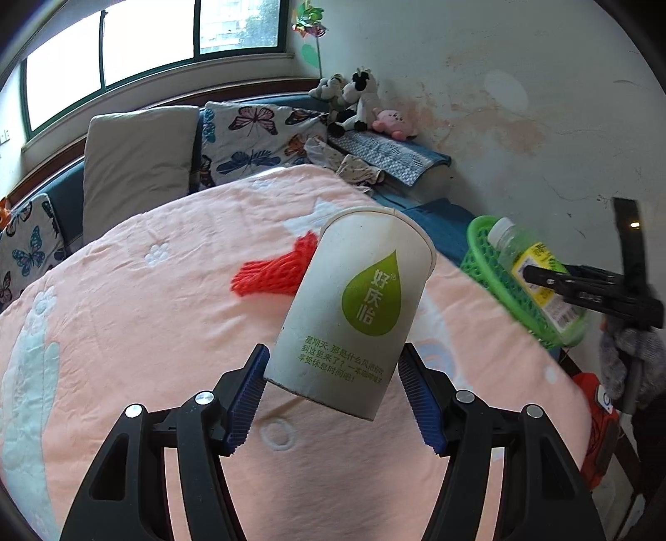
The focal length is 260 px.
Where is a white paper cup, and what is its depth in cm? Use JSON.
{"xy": [343, 335], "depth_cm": 8.6}
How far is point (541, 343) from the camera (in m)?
0.234
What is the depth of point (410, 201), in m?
1.006
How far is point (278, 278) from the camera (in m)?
0.237
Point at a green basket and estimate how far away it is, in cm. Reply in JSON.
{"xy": [479, 264], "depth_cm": 29.0}
